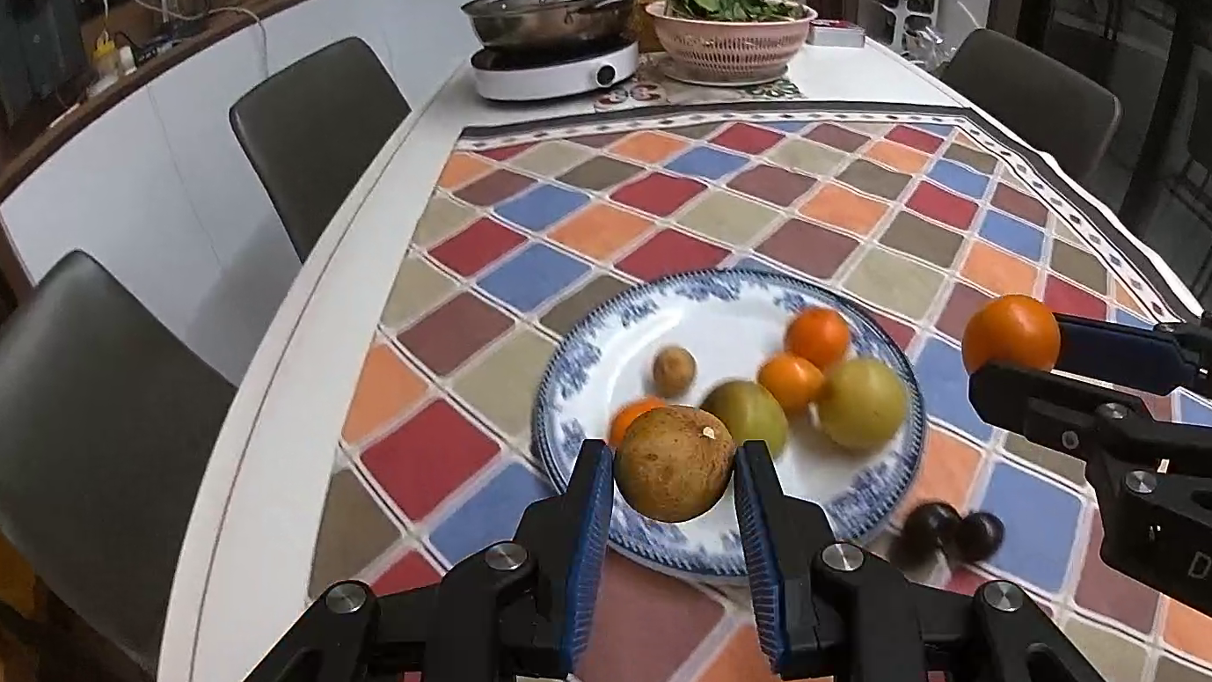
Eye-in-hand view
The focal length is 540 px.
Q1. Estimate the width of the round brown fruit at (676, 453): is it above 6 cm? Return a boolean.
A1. false

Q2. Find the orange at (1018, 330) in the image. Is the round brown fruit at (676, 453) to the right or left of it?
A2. left

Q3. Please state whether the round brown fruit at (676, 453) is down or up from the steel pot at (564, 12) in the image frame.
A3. down

